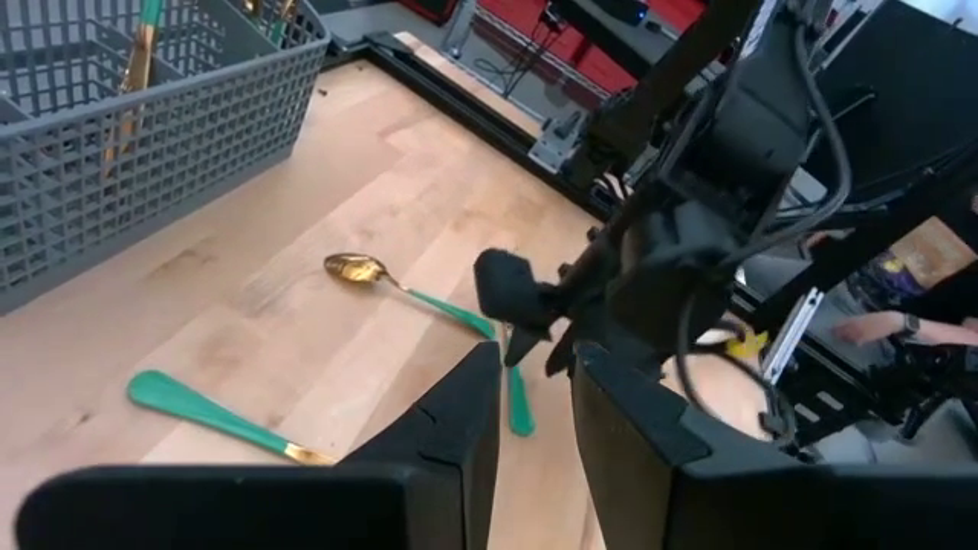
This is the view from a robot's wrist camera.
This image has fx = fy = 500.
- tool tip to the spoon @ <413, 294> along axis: 326 millimetres
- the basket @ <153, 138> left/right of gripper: left
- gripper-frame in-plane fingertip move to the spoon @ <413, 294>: left by 84 millimetres; down by 112 millimetres
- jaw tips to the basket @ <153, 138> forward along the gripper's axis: 222 millimetres
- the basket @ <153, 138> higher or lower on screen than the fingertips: higher
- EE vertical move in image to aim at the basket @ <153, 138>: up
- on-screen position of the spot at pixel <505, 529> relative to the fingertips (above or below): below
